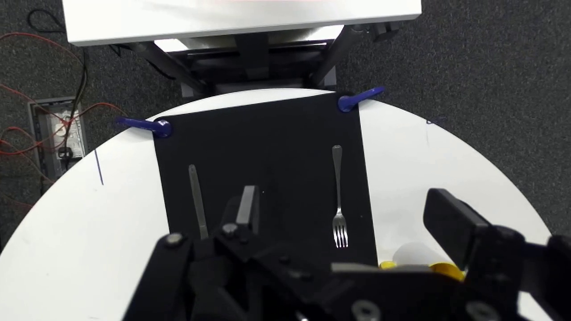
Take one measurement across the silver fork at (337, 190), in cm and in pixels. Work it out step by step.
True size ≈ 18.0 cm
Edges: (334, 146), (341, 247)
Size in pixels = sqrt((341 - 334)^2 + (247 - 146)^2) = 101 px
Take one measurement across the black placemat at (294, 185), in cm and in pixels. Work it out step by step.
True size ≈ 35.4 cm
Edges: (165, 202), (366, 177)
Size in pixels = sqrt((366 - 165)^2 + (202 - 177)^2) = 203 px
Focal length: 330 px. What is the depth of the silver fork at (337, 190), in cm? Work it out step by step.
Depth = focal length * true size / size in pixels = 330 * 18.0 / 101 = 58.8 cm
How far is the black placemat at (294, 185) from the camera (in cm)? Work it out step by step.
Depth = focal length * true size / size in pixels = 330 * 35.4 / 203 = 57.5 cm
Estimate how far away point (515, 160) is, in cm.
129.1
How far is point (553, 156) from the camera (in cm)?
129.6
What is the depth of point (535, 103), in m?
1.28
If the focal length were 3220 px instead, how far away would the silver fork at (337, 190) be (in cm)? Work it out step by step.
Depth = focal length * true size / size in pixels = 3220 * 18.0 / 101 = 573.9 cm
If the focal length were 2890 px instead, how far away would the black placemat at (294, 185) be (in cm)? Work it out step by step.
Depth = focal length * true size / size in pixels = 2890 * 35.4 / 203 = 504.0 cm
